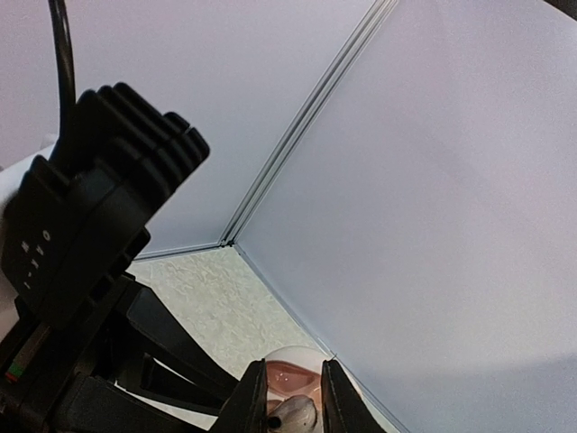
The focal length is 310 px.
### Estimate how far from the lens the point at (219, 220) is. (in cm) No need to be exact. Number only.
79

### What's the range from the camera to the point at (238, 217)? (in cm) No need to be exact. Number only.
82

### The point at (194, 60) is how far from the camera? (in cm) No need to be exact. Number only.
42

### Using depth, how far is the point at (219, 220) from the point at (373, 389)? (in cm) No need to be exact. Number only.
58

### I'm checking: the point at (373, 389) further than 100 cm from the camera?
no

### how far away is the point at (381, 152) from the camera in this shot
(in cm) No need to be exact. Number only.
62

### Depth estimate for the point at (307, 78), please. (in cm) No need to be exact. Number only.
63

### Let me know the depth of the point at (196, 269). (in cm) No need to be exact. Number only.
67

